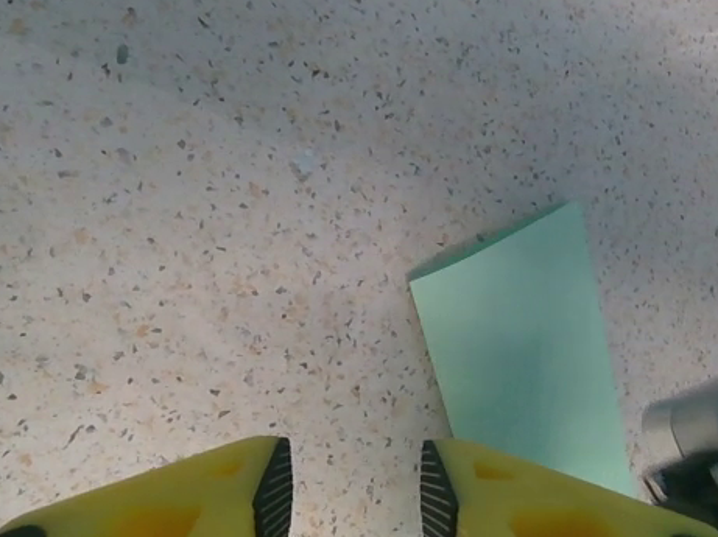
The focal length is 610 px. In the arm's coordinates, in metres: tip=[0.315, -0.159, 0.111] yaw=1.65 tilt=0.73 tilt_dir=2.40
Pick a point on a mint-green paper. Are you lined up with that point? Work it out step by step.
Mint-green paper: at (513, 326)
Where the gripper would land if lowered vertically: (170, 358)
Offset right in the picture ~ 0.142 m
Offset up in the picture ~ 0.001 m
Picture right, in the arm's axes = (cos(yaw), sin(yaw)) = (cos(1.65), sin(1.65)) = (-0.079, 0.997)
Picture up, in the arm's axes = (-sin(yaw), cos(yaw)) = (-0.997, -0.079)
Move = offset right * picture right + offset up * picture up = 0.142 * (-0.079, 0.997) + 0.001 * (-0.997, -0.079) = (-0.012, 0.141) m
Target = tip + move = (0.315, -0.159) + (-0.012, 0.141) = (0.303, -0.018) m
Distance to move = sqrt((-0.012)**2 + 0.141**2) = 0.142 m
Lined up (within 0.02 m)? 0.142 >= 0.02, so no
